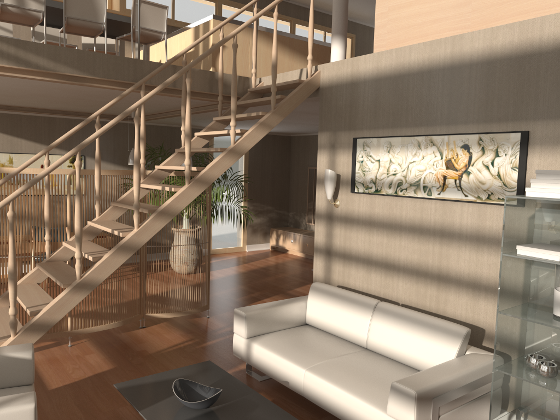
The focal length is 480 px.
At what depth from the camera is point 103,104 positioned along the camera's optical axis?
6.51m

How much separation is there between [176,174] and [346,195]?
5.89 feet

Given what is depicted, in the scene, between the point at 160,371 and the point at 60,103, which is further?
the point at 60,103

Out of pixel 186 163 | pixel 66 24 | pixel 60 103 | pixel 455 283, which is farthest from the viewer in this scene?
pixel 60 103

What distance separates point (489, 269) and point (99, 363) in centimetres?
322

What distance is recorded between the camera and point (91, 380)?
382 centimetres

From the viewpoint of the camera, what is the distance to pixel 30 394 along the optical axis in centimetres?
236

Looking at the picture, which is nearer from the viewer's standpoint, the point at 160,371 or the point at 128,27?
the point at 160,371

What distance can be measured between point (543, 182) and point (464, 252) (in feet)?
3.55

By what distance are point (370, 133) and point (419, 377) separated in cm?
216

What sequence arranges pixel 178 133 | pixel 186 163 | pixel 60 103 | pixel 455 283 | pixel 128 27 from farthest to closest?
pixel 178 133 > pixel 60 103 > pixel 128 27 > pixel 186 163 > pixel 455 283

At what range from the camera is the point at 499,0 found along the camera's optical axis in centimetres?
343

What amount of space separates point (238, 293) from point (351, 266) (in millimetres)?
2565

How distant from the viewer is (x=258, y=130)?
4.25 meters

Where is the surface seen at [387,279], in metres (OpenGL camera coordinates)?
(0.90, -0.58, -4.06)

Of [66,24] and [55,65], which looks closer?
[55,65]

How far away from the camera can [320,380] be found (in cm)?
310

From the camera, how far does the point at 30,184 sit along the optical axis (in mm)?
3194

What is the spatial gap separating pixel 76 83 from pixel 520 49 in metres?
3.56

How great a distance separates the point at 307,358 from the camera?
338 centimetres

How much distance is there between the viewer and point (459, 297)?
3.53 meters

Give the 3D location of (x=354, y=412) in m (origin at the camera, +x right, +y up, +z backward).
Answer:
(0.44, -1.19, -2.86)

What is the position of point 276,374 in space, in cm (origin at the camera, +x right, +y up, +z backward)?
(-2, -117, -345)
